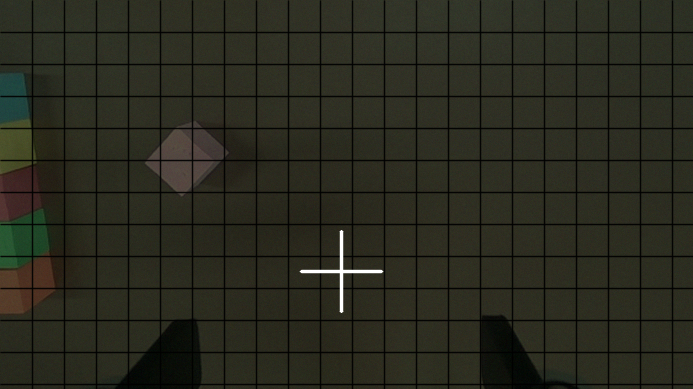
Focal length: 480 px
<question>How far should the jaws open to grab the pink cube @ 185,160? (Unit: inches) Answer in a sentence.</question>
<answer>I'd put it at 3.0in.</answer>
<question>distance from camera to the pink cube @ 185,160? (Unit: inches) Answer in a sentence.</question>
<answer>The camera is 22.4in from the pink cube @ 185,160.</answer>
